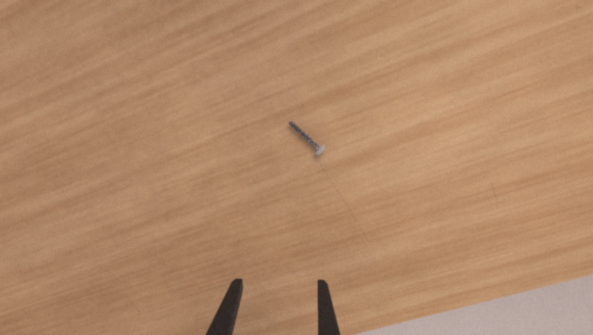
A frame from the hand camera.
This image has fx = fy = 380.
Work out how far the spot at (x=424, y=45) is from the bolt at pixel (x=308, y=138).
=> ~7.9 cm
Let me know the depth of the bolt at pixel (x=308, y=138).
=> ~21.9 cm
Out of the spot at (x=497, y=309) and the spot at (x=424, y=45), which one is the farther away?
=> the spot at (x=497, y=309)
